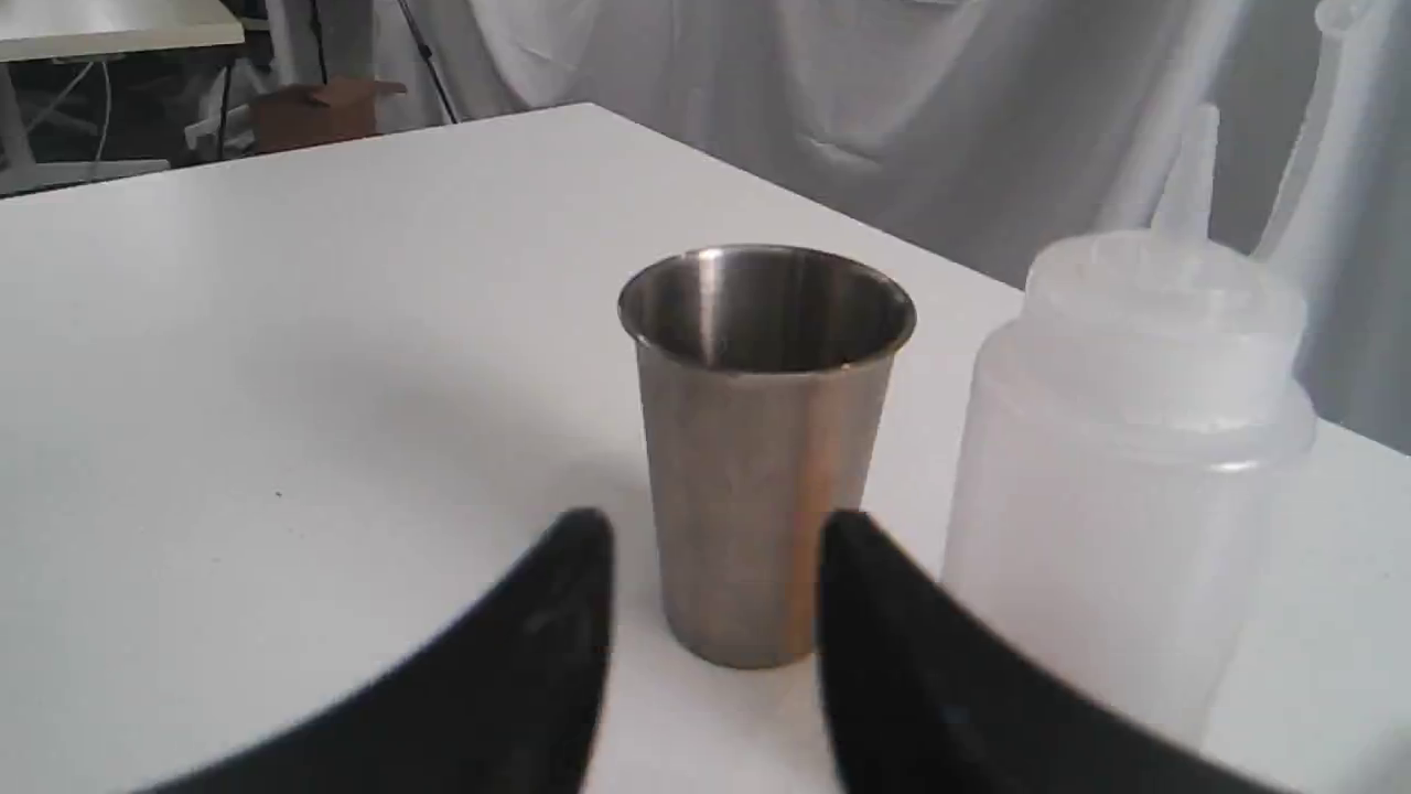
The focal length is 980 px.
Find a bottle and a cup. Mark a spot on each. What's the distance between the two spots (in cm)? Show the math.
Bottle: at (1126, 464), depth ≈ 19.9 cm
Cup: at (761, 440), depth ≈ 27.2 cm
Offset in the image plane ≈ 6.9 cm
Depth offset = 27.2 − 19.9 = 7.3 cm
Straight-line distance = √(offset in the image plane² + depth offset²) = √(6.9² + 7.3²) = 10.0 cm
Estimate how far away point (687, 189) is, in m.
0.748
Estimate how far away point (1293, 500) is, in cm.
44.5
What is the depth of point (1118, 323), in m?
0.198
